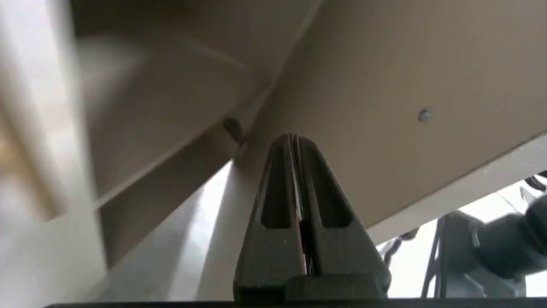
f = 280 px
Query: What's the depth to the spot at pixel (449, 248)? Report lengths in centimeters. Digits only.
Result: 42.2
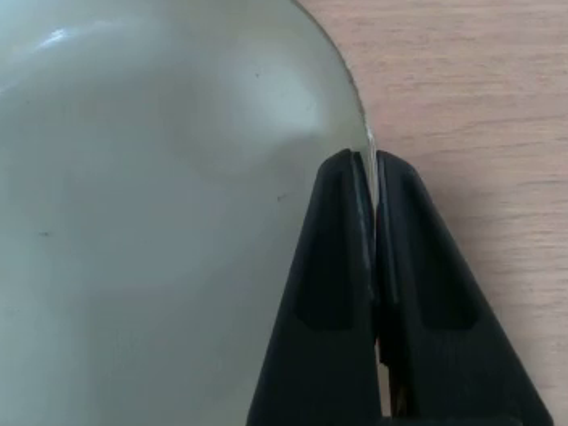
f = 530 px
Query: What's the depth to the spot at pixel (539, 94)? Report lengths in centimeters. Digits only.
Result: 13.5
